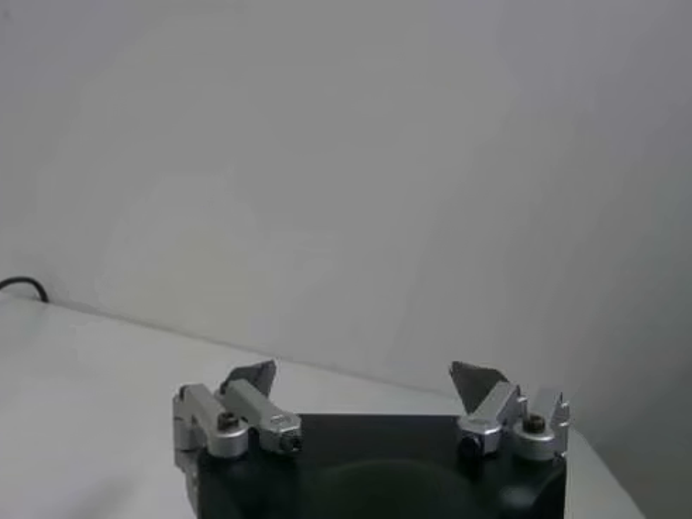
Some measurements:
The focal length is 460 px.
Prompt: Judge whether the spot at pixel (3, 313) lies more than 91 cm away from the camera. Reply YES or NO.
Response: NO

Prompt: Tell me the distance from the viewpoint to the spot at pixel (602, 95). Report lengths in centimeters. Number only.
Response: 46.8

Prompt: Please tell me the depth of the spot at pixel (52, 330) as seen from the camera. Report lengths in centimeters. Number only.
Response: 49.6

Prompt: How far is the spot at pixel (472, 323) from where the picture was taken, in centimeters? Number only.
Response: 52.1

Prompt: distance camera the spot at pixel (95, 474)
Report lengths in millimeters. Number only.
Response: 306

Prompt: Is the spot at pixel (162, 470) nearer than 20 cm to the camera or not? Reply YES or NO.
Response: NO

